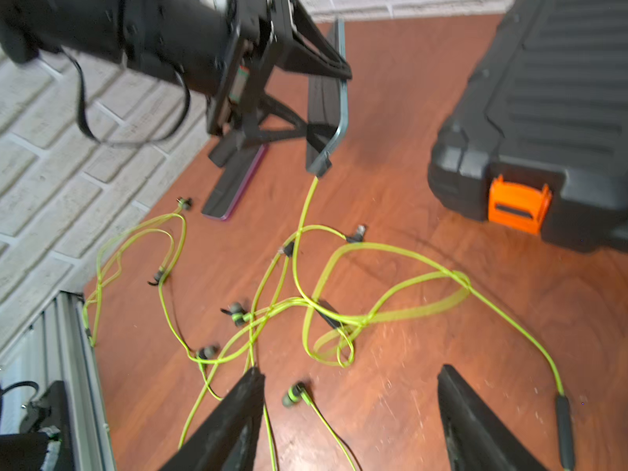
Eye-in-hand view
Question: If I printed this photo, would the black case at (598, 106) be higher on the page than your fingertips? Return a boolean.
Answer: True

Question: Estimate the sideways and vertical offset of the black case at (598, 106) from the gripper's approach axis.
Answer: 5.9 in right, 3.1 in up

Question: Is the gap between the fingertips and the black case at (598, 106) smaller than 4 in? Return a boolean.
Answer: False

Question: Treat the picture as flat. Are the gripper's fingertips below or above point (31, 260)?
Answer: Below

